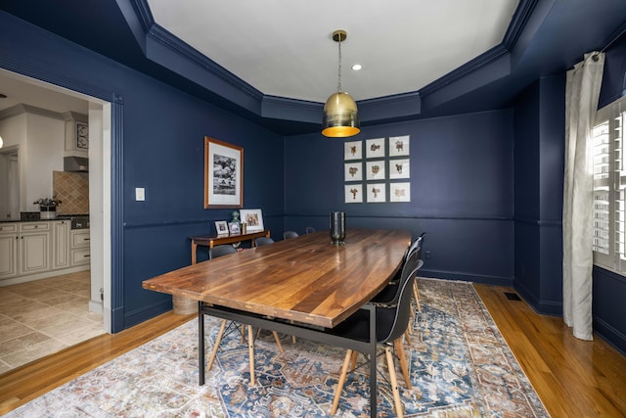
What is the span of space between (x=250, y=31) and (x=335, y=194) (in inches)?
118

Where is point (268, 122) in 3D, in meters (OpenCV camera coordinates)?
(-0.73, -1.42, 4.55)

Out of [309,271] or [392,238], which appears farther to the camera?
[392,238]

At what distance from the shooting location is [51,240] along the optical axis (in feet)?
14.3

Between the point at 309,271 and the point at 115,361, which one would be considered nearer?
the point at 309,271

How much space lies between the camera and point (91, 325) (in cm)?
265

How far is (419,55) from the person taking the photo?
3.05 meters

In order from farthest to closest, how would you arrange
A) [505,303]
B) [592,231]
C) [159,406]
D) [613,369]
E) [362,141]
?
[362,141] > [505,303] > [592,231] > [613,369] > [159,406]

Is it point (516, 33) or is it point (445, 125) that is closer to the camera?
point (516, 33)

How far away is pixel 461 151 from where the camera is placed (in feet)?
13.7

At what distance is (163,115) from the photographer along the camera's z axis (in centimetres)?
305

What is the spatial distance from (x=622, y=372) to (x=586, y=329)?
1.72 feet

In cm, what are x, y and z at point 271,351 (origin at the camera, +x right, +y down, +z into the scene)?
(-32, 111, 214)

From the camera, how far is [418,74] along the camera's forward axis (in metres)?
3.52

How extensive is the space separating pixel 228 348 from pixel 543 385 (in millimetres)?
2198

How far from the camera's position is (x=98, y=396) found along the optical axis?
1.65 metres

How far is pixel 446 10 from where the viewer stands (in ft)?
7.56

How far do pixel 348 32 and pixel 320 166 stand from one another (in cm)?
270

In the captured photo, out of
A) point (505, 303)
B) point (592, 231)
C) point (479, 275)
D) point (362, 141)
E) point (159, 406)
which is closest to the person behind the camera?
point (159, 406)

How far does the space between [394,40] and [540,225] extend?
2481 mm

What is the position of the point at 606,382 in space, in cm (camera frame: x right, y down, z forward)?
(191, 112, 179)

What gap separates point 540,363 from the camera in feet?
6.54

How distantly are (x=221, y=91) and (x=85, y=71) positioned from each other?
53.5 inches
